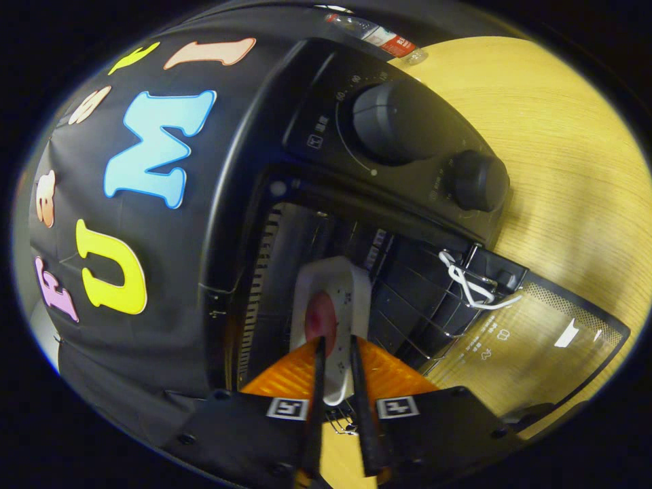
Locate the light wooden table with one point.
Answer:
(578, 170)

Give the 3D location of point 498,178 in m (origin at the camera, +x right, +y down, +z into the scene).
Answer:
(0.097, -0.044, 0.090)

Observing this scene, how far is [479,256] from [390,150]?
4.39 inches

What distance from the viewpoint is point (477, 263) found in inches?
5.03

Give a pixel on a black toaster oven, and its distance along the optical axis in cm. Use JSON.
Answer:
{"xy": [334, 88], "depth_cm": 6.5}

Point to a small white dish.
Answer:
[348,284]

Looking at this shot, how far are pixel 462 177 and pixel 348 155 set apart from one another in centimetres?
6.7

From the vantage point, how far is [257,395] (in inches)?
2.40

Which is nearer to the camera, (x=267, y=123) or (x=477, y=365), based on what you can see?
(x=267, y=123)

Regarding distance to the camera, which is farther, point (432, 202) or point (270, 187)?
point (432, 202)

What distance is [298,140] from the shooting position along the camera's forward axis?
0.069 metres

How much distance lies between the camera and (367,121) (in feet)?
0.228

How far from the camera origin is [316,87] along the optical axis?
6.3cm

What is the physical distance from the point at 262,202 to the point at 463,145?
11.4cm

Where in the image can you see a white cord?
[469, 288]

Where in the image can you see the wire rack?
(402, 305)

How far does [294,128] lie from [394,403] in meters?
0.121

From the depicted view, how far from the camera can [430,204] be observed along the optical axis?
10.0 cm

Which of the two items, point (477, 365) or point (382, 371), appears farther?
point (477, 365)

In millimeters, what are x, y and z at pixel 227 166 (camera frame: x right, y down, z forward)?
(-34, -30, 65)

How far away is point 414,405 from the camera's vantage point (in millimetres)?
53

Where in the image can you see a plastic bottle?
(375, 34)

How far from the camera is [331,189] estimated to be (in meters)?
0.083
